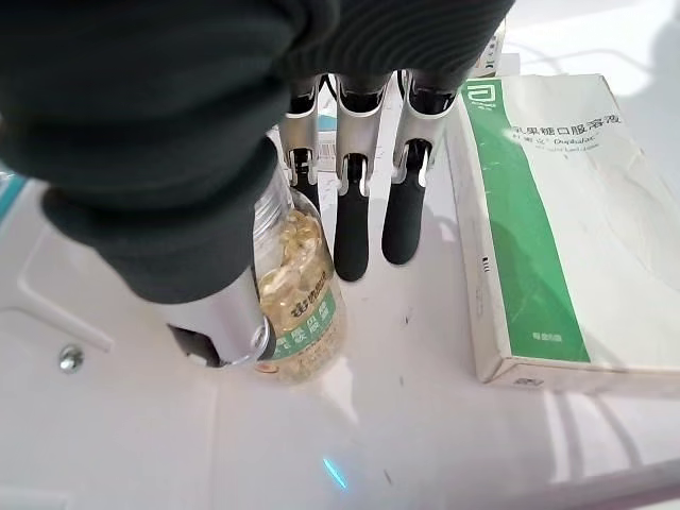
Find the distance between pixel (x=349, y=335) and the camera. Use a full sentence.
Pixel (x=349, y=335) sits 14.8 cm from the camera.
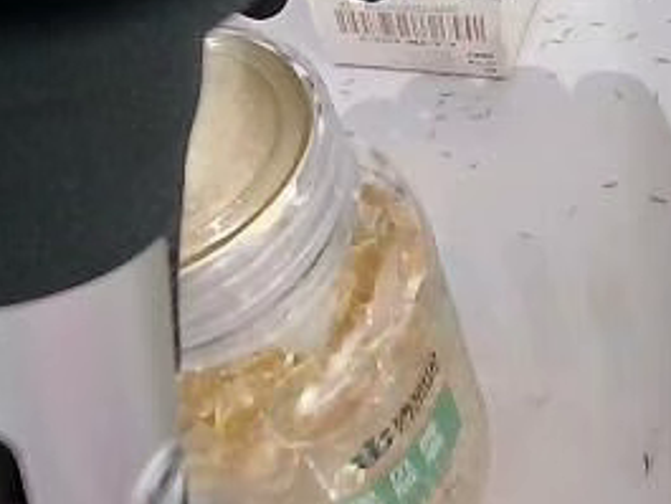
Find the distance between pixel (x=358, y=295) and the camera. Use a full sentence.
Pixel (x=358, y=295) sits 9.9 cm from the camera.
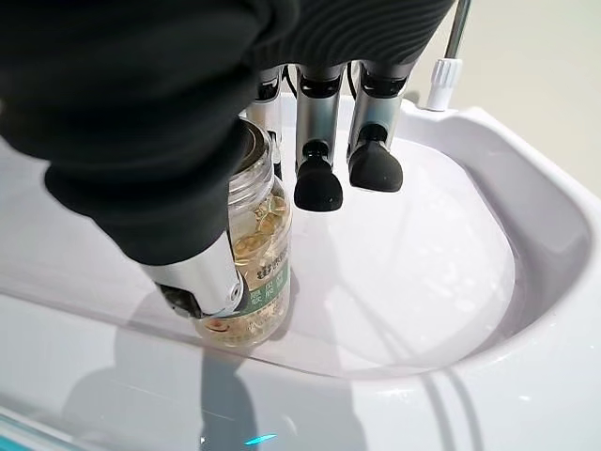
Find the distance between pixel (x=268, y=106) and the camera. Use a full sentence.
Pixel (x=268, y=106) sits 12.2 cm from the camera.
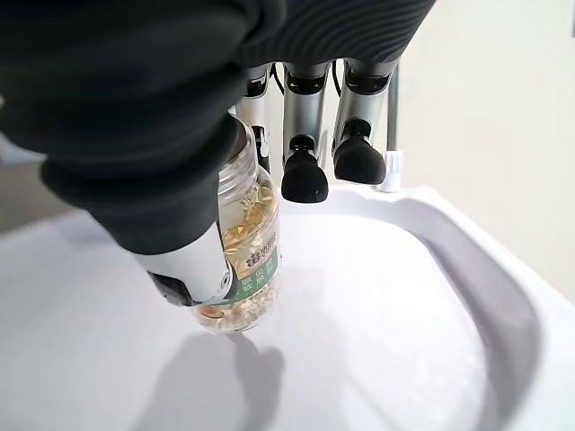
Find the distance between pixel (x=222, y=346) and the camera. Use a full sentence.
Pixel (x=222, y=346) sits 22.0 cm from the camera.
